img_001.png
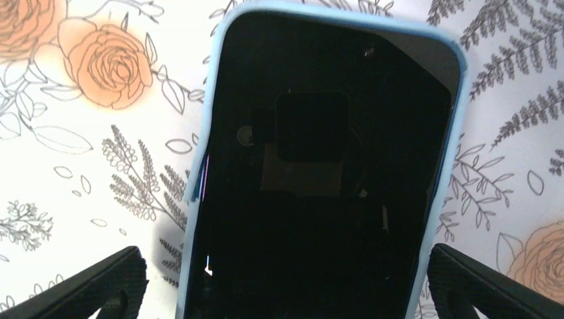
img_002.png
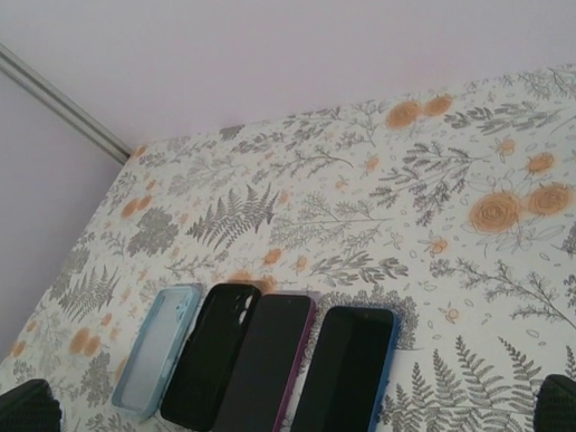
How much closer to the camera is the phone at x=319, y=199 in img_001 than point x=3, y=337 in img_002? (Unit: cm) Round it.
73

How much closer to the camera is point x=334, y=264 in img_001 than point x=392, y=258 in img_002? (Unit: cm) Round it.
33

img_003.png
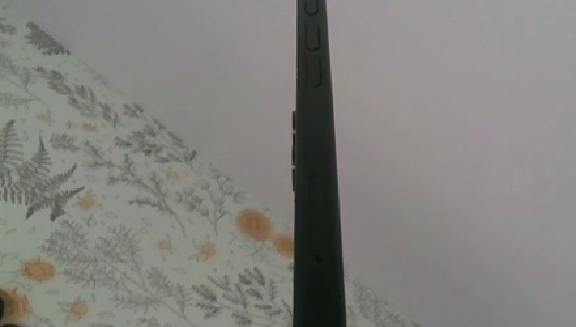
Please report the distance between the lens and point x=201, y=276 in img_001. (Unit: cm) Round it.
10

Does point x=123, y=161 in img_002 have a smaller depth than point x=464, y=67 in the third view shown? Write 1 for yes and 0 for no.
0

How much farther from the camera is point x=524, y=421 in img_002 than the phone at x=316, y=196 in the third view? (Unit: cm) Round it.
19

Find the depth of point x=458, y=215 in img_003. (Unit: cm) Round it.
50

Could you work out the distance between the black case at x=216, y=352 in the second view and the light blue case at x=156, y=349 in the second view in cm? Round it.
10

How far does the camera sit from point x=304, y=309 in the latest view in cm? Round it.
8

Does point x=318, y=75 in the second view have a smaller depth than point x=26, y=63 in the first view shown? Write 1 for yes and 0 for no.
0

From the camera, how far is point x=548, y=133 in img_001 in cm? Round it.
10

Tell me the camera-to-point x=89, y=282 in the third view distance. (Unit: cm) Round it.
46

